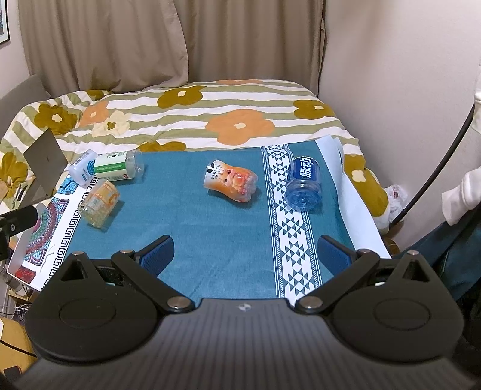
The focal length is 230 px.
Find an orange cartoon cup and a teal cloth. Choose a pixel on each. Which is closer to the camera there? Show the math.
Orange cartoon cup: pixel (236, 182), depth ≈ 37.8 cm
Teal cloth: pixel (224, 256), depth ≈ 33.8 cm
Depths: 33.8 < 37.8
Closer: teal cloth
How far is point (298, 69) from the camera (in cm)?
139.4
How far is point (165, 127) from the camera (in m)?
0.950
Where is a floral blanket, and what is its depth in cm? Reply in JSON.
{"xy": [226, 114], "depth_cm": 100.6}
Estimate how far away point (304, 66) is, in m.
1.360
